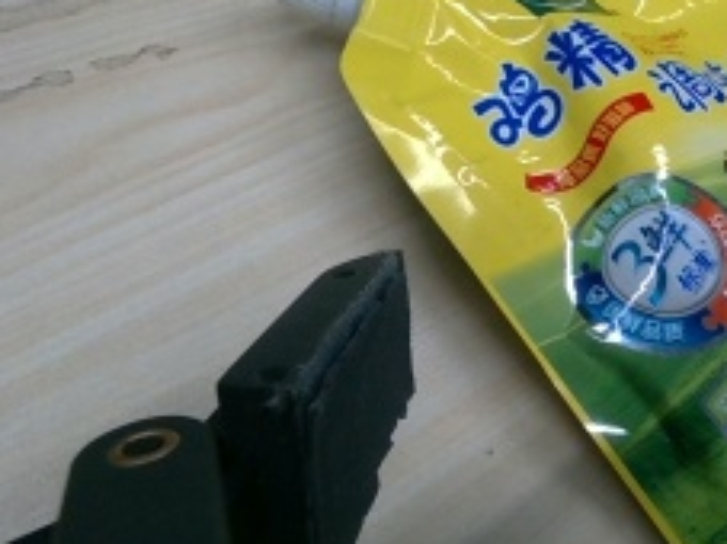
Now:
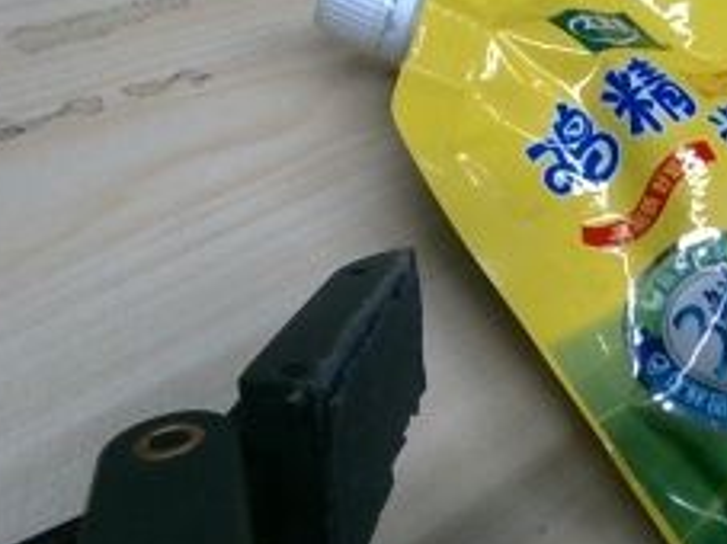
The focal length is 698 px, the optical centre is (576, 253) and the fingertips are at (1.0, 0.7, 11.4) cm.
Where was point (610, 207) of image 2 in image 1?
[553, 156]
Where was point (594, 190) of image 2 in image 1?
[537, 141]
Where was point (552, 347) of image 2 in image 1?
[495, 281]
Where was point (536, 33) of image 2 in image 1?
[484, 1]
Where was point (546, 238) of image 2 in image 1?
[490, 185]
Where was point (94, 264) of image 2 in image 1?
[65, 218]
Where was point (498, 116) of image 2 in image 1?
[446, 75]
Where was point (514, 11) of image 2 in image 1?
out of view
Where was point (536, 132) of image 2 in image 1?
[483, 89]
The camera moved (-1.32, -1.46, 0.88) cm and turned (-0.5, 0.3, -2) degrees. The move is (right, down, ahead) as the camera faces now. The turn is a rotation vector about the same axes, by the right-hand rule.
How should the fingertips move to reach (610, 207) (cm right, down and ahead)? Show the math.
Match in image 1: (553, 156)
Lens distortion: small
Without the rotation = (553, 156) rotated by (0.5, -0.3, 2) degrees = (553, 149)
Parallax in y = 149 - 207 = -58 px
Pixels from centre = 149 - 253 = -104 px
Depth = (focal length * move down - pixels from centre * move ahead) / parallax = (698 * (-1.46) - (-104) * 0.88) / (-58) = (-1019.08 - (-91.52)) / (-58) = -927.56 / (-58) = 16.0 cm
Right of the camera = (x - centre x) * depth / focal length = (610 - 576) * 16.0 / 698 = 0.8 cm
Down from the camera = (y - centre y) * depth / focal length = (207 - 253) * 16.0 / 698 = -1.1 cm
Offset = (right, down, depth) - fingertips = (0.8, -1.1, 16.0) - (1.0, 0.7, 11.4) = (-0.2, -1.8, 4.6) cm
Between the fingers? no
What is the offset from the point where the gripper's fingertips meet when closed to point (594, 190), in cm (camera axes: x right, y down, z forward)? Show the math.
Match in image 1: (537, 141)
Lens distortion: small
Without the rotation = (537, 141) rotated by (0.5, -0.3, 2) degrees = (537, 133)
Parallax in x = 537 - 594 = -57 px
Pixels from centre = 537 - 576 = -39 px
Depth = (focal length * move right - pixels from centre * move ahead) / parallax = (698 * (-1.32) - (-39) * 0.88) / (-57) = (-921.36 - (-34.32)) / (-57) = -887.04 / (-57) = 15.6 cm
Right of the camera = (x - centre x) * depth / focal length = (594 - 576) * 15.6 / 698 = 0.4 cm
Down from the camera = (y - centre y) * depth / focal length = (190 - 253) * 15.6 / 698 = -1.4 cm
Offset = (right, down, depth) - fingertips = (0.4, -1.4, 15.6) - (1.0, 0.7, 11.4) = (-0.6, -2.1, 4.2) cm
Between the fingers? no
